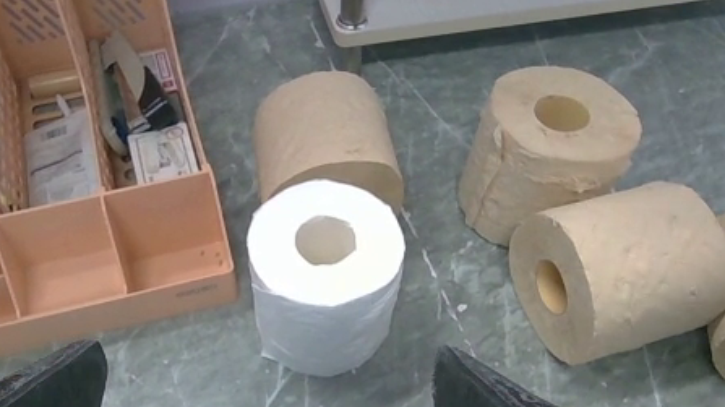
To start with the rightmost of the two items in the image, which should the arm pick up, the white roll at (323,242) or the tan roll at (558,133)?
the tan roll

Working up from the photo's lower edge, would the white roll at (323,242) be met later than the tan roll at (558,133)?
no

